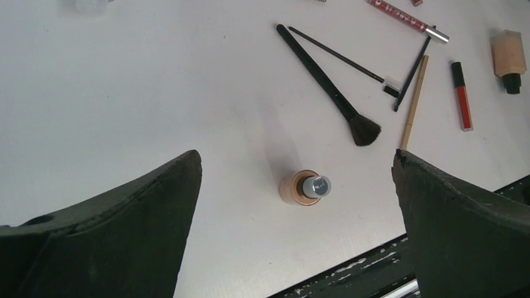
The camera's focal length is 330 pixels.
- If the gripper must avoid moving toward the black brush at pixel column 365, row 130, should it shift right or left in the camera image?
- Left.
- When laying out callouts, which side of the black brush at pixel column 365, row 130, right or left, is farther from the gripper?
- Right.
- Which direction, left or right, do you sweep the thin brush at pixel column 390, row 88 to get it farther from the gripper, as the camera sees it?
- Right.
